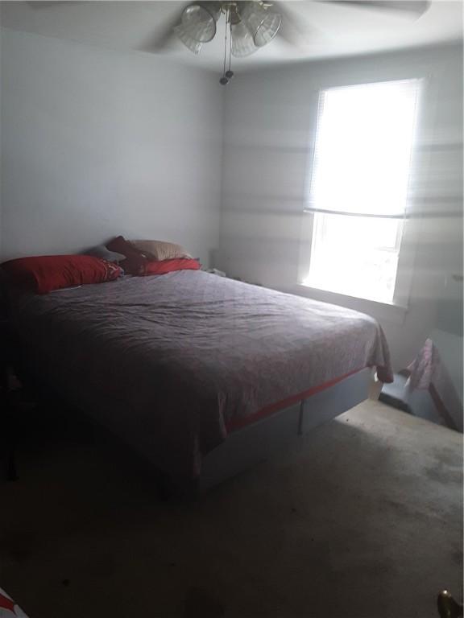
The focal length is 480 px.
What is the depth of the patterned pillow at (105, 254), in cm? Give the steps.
Opposite edges: (89, 248), (123, 260)
Actual size: about 29.4 cm
Apparent size = sqrt((123 - 89)^2 + (260 - 248)^2) = 36 px
Depth = focal length * actual size / apparent size = 480 * 29.4 / 36 = 392.0 cm
